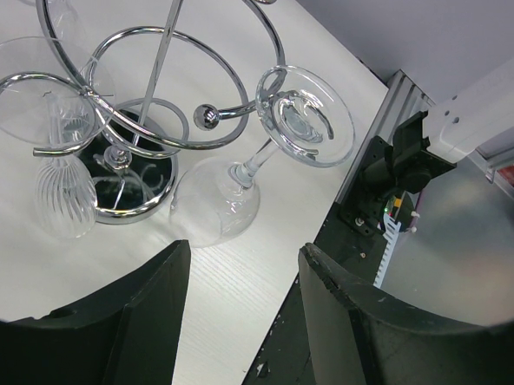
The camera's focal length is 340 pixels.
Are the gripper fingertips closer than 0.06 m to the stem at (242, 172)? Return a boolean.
False
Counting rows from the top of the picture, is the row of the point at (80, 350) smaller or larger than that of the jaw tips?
Larger
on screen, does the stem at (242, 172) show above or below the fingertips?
Above
